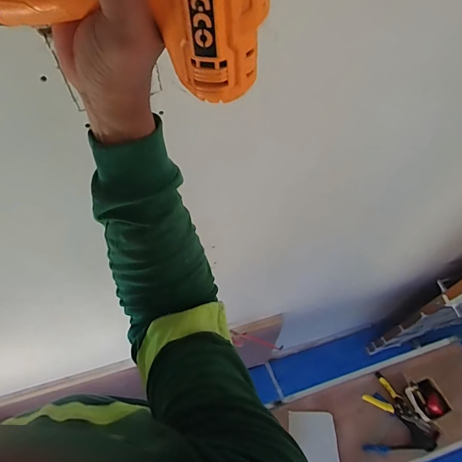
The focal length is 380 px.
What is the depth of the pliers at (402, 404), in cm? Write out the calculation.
Edge pixels: (366, 394), (429, 433)
Physical size across the line of sight ≈ 27.5 cm
Size in the image = √((429 - 366)² + (433 - 394)²) = 74 px
Depth = focal length · physical size / size in the image = 380 · 27.5 / 74 = 141.2 cm
